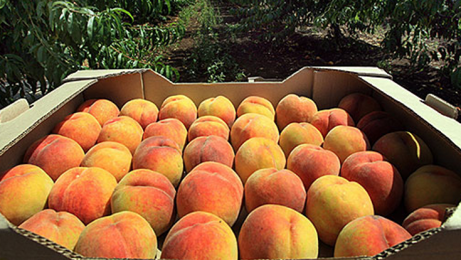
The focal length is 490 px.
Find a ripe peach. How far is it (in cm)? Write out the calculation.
Position in the image: (369, 237)
Endpoints: (334, 245), (404, 228)
Span in pixels = sqrt((404 - 334)^2 + (245 - 228)^2) = 72 px
Real span ≈ 6.8 cm
Distance from the camera = focal length * real span / span in pixels = 490 * 6.8 / 72 = 46.3 cm
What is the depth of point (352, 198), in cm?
51.4
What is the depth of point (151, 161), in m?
0.595
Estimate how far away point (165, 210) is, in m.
0.538
